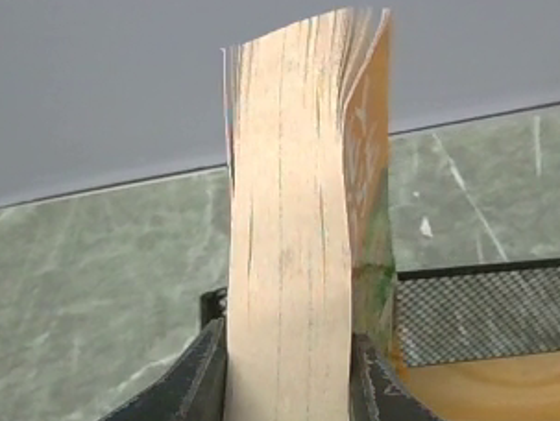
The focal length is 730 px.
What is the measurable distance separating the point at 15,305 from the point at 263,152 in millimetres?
449

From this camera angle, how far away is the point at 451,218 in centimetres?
56.4

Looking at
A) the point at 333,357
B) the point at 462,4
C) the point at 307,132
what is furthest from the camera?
the point at 462,4

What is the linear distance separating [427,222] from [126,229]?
236 millimetres

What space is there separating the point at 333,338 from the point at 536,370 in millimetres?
230

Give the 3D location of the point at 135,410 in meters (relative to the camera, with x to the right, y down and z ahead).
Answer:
(-0.020, 0.027, 0.098)

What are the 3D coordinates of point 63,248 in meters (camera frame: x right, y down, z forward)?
(-0.166, 0.030, 0.570)

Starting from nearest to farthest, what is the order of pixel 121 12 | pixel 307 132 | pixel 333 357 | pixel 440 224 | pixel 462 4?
1. pixel 333 357
2. pixel 307 132
3. pixel 121 12
4. pixel 462 4
5. pixel 440 224

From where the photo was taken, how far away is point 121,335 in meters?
0.526

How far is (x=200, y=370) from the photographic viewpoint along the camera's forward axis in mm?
116

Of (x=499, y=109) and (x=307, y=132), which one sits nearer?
(x=307, y=132)

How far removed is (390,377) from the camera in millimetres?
112

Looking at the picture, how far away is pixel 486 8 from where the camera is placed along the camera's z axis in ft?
1.731

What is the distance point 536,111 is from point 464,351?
0.357 m

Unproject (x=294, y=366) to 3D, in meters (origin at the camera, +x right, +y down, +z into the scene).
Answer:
(0.003, 0.027, 0.122)

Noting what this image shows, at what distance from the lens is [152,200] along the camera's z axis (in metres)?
0.590

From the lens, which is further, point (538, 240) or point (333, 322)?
point (538, 240)

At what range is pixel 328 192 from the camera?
140 millimetres

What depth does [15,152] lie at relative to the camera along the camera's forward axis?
558 mm

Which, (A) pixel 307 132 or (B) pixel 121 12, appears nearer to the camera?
(A) pixel 307 132

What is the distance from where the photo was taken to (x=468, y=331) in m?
0.311

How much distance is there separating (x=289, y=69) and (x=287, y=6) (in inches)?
13.70
